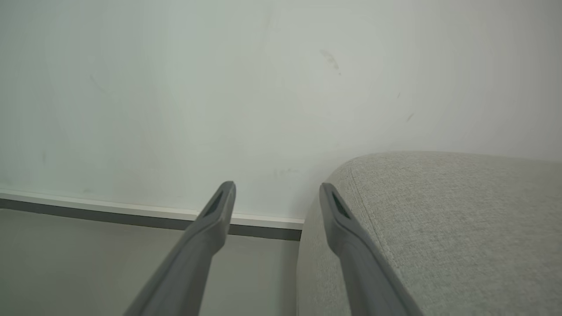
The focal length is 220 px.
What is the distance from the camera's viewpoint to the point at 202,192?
0.51 meters

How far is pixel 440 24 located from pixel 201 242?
0.44 metres

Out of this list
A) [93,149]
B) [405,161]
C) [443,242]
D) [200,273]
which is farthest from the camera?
[93,149]

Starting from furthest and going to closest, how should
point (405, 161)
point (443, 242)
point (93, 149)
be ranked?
1. point (93, 149)
2. point (405, 161)
3. point (443, 242)

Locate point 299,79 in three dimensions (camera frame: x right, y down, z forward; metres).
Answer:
(0.034, -0.164, 0.364)

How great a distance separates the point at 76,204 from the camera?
534 millimetres

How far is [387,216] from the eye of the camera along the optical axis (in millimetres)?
179

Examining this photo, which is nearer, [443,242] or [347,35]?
[443,242]

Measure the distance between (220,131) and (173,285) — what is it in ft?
1.28

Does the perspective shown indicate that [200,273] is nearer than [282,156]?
Yes

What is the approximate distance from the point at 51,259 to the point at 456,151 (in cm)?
88.8

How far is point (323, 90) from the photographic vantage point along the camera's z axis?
0.37 metres

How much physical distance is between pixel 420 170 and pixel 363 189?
6.6cm

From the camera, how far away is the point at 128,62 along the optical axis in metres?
0.36

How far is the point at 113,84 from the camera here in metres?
0.38

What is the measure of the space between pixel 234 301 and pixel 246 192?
0.23 meters

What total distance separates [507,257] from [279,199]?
404 mm

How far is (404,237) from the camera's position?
15.8cm

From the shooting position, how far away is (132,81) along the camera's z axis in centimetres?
38.0

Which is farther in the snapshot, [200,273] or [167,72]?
[167,72]

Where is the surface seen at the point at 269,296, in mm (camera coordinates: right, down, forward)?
(-21, 251, 435)

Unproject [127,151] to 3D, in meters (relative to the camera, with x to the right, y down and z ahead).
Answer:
(-0.331, -0.051, 0.457)

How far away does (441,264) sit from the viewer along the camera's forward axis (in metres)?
0.13
